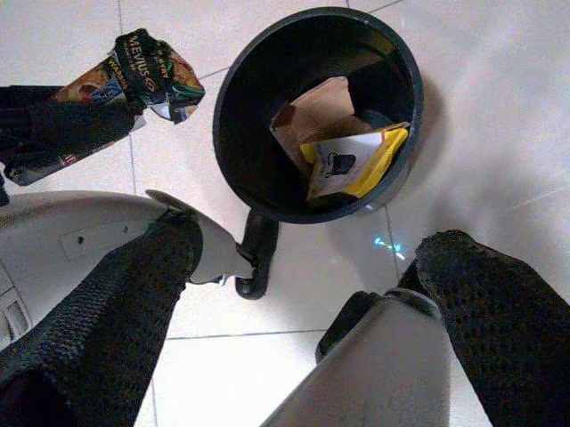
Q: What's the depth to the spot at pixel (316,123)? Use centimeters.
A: 57.3 cm
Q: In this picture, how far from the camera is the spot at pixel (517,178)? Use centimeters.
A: 52.4 cm
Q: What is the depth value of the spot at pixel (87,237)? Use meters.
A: 0.260 m
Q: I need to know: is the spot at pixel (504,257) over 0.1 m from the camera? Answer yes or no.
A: No
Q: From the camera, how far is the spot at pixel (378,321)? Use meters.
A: 0.205 m
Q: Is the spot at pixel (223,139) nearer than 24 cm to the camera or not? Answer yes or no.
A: No
